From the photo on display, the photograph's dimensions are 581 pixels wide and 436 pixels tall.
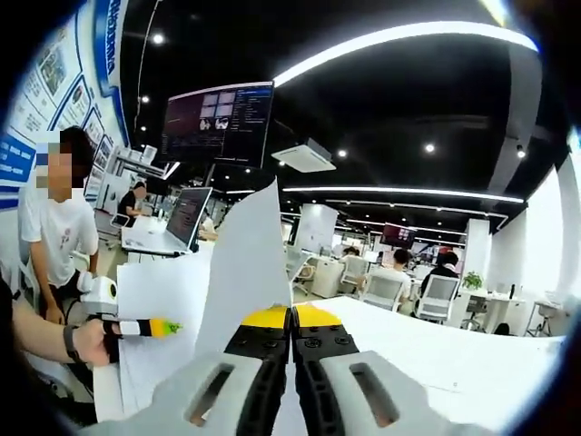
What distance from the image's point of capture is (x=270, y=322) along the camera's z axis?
93mm

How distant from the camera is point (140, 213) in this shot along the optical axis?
2676mm

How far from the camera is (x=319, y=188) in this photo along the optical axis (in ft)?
16.57

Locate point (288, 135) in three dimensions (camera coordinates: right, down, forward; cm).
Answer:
(-4.6, -151.5, 319.7)

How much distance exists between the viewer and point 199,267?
0.30 meters

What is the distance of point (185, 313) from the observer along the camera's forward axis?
0.807 feet

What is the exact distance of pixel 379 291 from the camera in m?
2.03

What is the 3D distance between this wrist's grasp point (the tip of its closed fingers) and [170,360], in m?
0.23

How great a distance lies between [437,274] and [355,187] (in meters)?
3.13

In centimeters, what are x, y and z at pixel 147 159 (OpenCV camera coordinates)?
(-343.3, -146.3, 347.2)

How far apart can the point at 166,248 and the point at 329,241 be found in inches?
193.58

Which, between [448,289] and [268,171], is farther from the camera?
[268,171]

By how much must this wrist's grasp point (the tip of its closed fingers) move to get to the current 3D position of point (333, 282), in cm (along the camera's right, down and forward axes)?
(81.4, 113.3, 337.5)

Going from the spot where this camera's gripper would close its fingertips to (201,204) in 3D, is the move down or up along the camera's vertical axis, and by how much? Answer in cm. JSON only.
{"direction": "up", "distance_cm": 11.2}

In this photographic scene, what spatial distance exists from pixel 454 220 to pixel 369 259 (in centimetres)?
340.3

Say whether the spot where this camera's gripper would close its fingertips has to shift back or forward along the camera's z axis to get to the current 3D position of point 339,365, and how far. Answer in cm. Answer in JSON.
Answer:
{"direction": "back", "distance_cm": 7.4}

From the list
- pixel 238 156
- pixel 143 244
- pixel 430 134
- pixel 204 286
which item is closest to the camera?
pixel 204 286

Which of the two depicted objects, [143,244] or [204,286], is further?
[143,244]

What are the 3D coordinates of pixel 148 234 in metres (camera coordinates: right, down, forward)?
(-0.587, 0.059, 0.630)

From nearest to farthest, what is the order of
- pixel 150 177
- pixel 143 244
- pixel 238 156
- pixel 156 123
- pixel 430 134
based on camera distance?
pixel 143 244, pixel 238 156, pixel 430 134, pixel 156 123, pixel 150 177

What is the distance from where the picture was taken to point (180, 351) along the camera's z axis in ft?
0.65

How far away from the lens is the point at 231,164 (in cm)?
71.3

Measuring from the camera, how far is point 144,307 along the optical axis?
21.9 cm

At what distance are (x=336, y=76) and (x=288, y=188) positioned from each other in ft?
11.87

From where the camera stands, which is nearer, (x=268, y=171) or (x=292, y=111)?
(x=292, y=111)

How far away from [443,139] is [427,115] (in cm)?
56.7

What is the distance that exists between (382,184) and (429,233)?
2776mm
